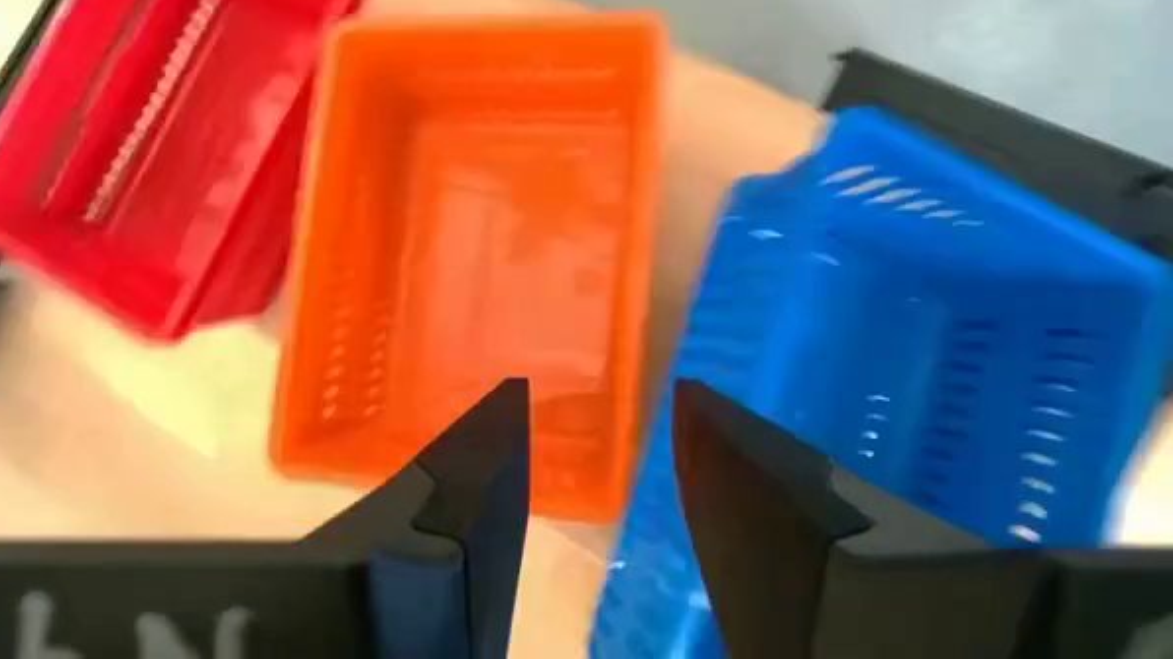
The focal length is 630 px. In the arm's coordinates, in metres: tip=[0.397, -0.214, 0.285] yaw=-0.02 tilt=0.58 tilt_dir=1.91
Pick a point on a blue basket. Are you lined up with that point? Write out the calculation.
Blue basket: pixel (933, 323)
Spot straight below the gripper: (633, 411)
Offset right in the picture ≈ 0.103 m
Offset up in the picture ≈ 0.031 m
Picture right, in the arm's axes = (cos(yaw), sin(yaw)) = (cos(-0.02), sin(-0.02)) = (1.000, -0.020)
Picture up, in the arm's axes = (-sin(yaw), cos(yaw)) = (0.020, 1.000)
Move = offset right × picture right + offset up × picture up = 0.103 × (1.000, -0.020) + 0.031 × (0.020, 1.000) = (0.104, 0.029) m
New position = tip + move = (0.397, -0.214) + (0.104, 0.029) = (0.501, -0.185) m
Distance to move = √(0.104² + 0.029²) = 0.108 m
Lined up (within 0.02 m)? 0.108 ≥ 0.02, so no
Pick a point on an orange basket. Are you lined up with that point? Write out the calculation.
Orange basket: pixel (475, 254)
Spot straight below the gripper: (633, 411)
Offset right in the picture ≈ -0.064 m
Offset up in the picture ≈ 0.062 m
Picture right, in the arm's axes = (cos(yaw), sin(yaw)) = (cos(-0.02), sin(-0.02)) = (1.000, -0.020)
Picture up, in the arm's axes = (-sin(yaw), cos(yaw)) = (0.020, 1.000)
Move = offset right × picture right + offset up × picture up = -0.064 × (1.000, -0.020) + 0.062 × (0.020, 1.000) = (-0.063, 0.063) m
New position = tip + move = (0.397, -0.214) + (-0.063, 0.063) = (0.334, -0.151) m
Distance to move = √((-0.063)² + 0.063²) = 0.089 m
Lined up (within 0.02 m)? 0.089 ≥ 0.02, so no
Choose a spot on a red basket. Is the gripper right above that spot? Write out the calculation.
Red basket: pixel (130, 187)
Spot straight below the gripper: (633, 411)
Offset right in the picture ≈ -0.230 m
Offset up in the picture ≈ 0.102 m
Picture right, in the arm's axes = (cos(yaw), sin(yaw)) = (cos(-0.02), sin(-0.02)) = (1.000, -0.020)
Picture up, in the arm's axes = (-sin(yaw), cos(yaw)) = (0.020, 1.000)
Move = offset right × picture right + offset up × picture up = -0.230 × (1.000, -0.020) + 0.102 × (0.020, 1.000) = (-0.228, 0.107) m
New position = tip + move = (0.397, -0.214) + (-0.228, 0.107) = (0.169, -0.107) m
Distance to move = √((-0.228)² + 0.107²) = 0.252 m
Lined up (within 0.02 m)? 0.252 ≥ 0.02, so no
